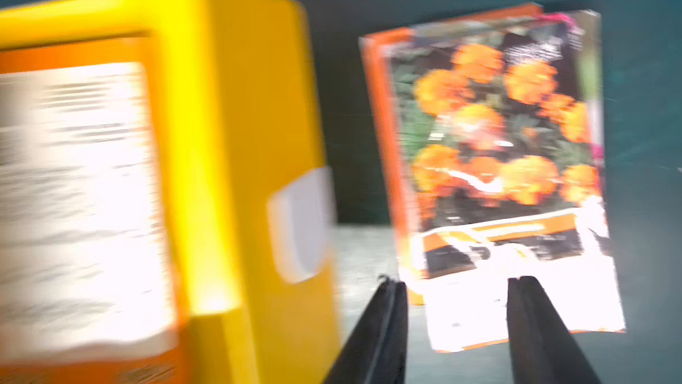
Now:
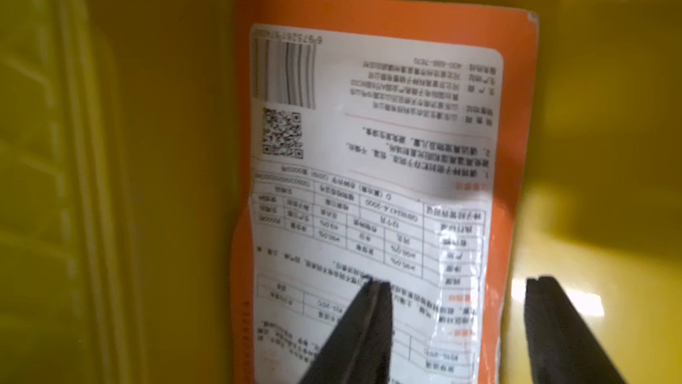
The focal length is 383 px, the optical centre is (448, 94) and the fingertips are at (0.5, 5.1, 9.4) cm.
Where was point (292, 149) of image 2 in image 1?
out of view
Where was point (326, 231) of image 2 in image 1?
[34, 214]
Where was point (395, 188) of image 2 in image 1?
[83, 163]
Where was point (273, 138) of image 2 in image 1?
out of view
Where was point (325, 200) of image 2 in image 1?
[31, 191]
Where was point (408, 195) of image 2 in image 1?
[94, 164]
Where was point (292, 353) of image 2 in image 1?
[18, 323]
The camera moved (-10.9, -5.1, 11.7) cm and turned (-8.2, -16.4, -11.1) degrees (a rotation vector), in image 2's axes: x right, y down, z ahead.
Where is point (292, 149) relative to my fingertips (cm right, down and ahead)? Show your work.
Same point in image 1: out of view, so can't triangulate
Estimated depth ≈ 14.2 cm
Right of the camera = (x - centre x) × depth / focal length = (292 - 448) × 14.2 / 383 = -5.8 cm
Down from the camera = (y - centre y) × depth / focal length = (149 - 94) × 14.2 / 383 = 2.0 cm
From the fingertips = (right, down, depth) - fingertips = (-5.8, 2.0, 14.2) - (0.5, 5.1, 9.4) = (-6.3, -3.1, 4.8) cm
Between the fingers? no
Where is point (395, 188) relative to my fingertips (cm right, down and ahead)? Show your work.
Same point in image 1: (83, 163)
Lens distortion: small
With the camera's turn undone = (83, 163) rotated by (8.2, 16.4, 11.1) degrees = (251, 51)
Parallax in x = 251 - 395 = -144 px
Pixels from centre = 251 - 448 = -197 px
Depth = (focal length × move right - pixels from centre × move ahead) / parallax = (383 × (-10.9) - (-197) × 11.7) / (-144) = (-4174.7 - (-2304.9)) / (-144) = -1869.8 / (-144) = 13.0 cm
Right of the camera ≈ -1.8 cm
Down from the camera ≈ 3.0 cm
From the fingertips = (right, down, depth) - fingertips = (-1.8, 3.0, 13.0) - (0.5, 5.1, 9.4) = (-2.3, -2.1, 3.6) cm
Between the fingers? no
